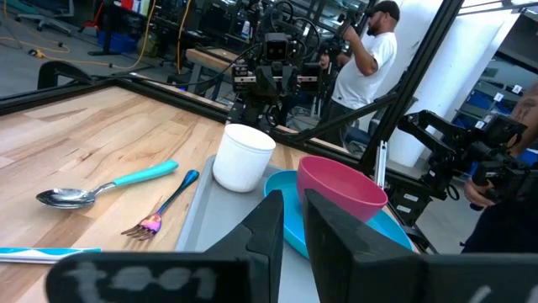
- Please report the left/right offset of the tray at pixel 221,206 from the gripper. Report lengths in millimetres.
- left: 85 millimetres
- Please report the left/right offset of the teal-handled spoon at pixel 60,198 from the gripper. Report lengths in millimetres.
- left: 234 millimetres
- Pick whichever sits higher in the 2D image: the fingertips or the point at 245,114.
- the point at 245,114
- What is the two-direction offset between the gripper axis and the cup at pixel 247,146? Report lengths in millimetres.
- left: 47 millimetres, down: 75 millimetres
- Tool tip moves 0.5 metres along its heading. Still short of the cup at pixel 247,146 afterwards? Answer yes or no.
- no
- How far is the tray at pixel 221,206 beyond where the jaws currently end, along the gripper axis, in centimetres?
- approx. 25.6 centimetres
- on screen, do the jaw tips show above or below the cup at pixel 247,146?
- below
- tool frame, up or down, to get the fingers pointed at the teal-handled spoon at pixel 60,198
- down
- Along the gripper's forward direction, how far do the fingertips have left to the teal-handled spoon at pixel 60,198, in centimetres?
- approx. 15.5 centimetres
